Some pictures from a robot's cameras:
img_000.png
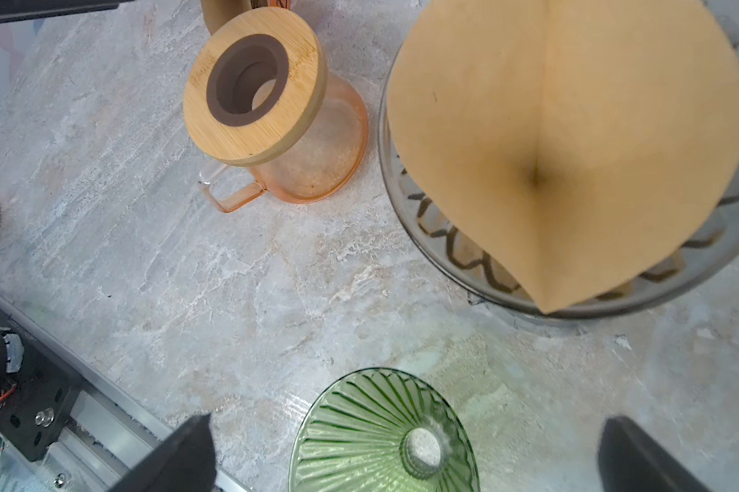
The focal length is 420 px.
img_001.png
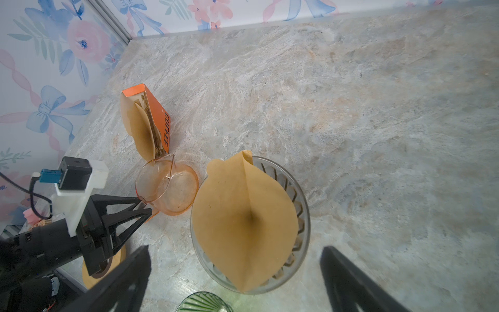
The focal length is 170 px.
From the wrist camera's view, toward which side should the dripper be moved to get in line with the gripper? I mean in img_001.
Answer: Left.
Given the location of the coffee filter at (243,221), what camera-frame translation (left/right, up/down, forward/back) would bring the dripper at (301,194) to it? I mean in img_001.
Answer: Left: 4.8cm, then down: 4.4cm, then forward: 6.1cm.
